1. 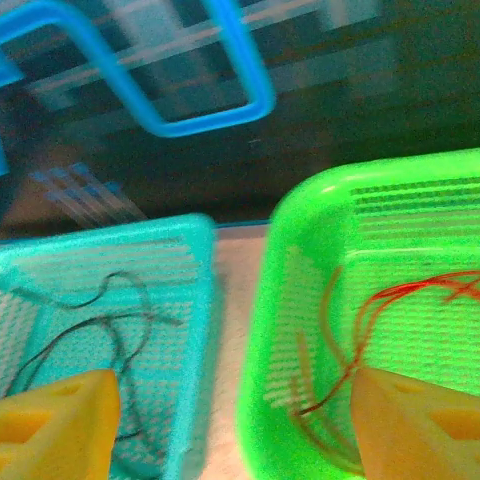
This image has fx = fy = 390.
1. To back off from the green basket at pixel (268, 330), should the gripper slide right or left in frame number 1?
left
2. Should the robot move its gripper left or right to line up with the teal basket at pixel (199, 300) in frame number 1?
left
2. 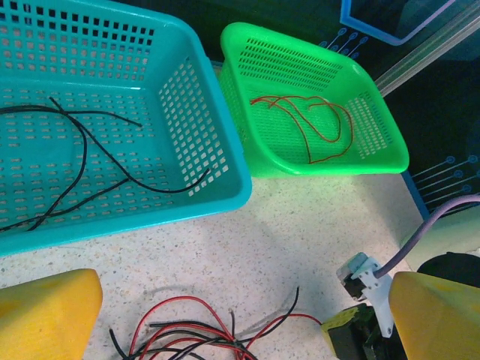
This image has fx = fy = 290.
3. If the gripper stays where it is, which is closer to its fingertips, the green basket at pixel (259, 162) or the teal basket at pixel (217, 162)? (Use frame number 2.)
the teal basket
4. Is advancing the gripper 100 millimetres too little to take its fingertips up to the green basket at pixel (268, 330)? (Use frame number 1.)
yes
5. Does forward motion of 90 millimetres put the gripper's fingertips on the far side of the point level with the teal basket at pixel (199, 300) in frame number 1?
no
